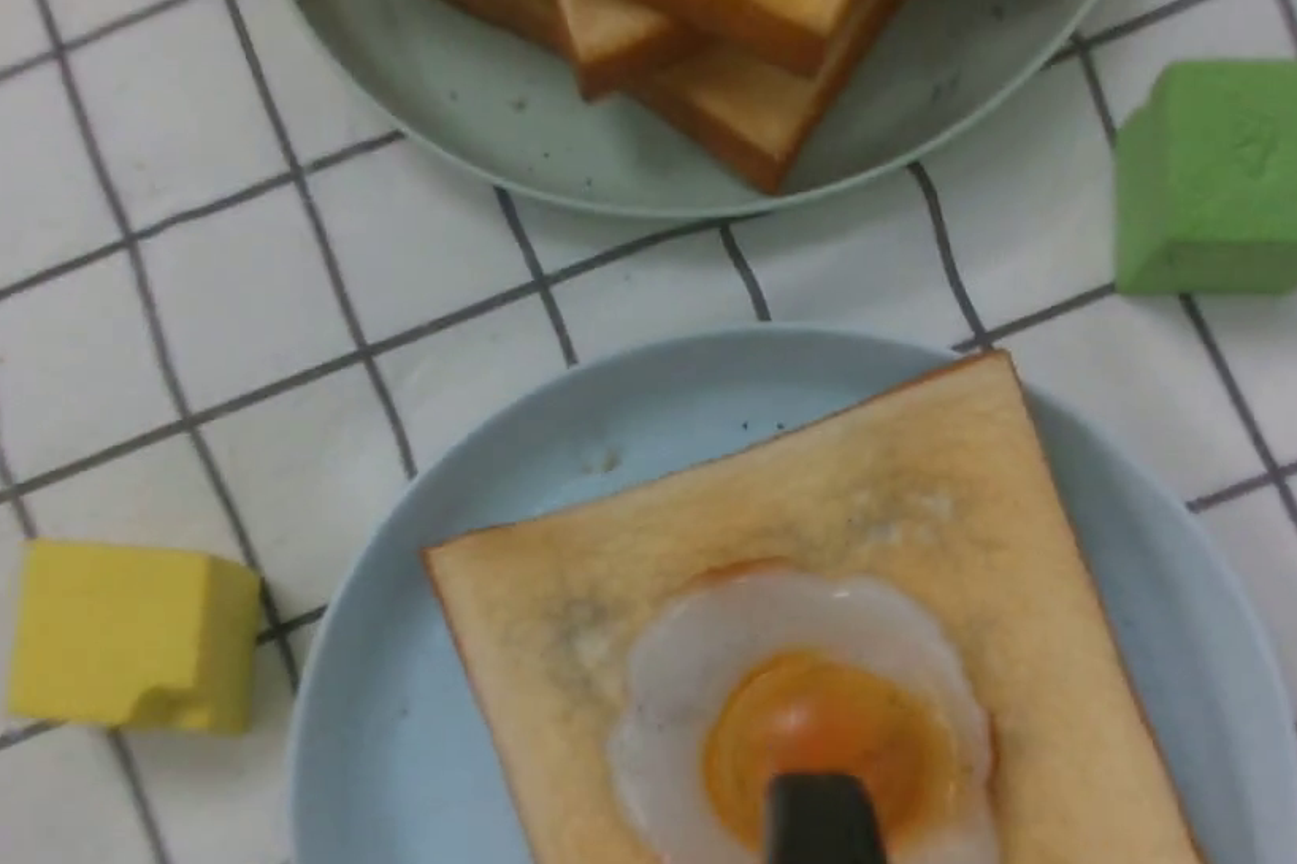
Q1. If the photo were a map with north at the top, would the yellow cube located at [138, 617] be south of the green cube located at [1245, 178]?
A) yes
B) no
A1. A) yes

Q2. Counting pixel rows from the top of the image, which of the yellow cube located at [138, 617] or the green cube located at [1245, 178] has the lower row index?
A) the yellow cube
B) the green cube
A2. B) the green cube

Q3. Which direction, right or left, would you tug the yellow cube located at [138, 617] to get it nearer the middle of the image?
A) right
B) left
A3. A) right

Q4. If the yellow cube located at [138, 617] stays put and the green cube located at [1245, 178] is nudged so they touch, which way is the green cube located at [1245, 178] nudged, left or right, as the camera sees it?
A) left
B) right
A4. A) left

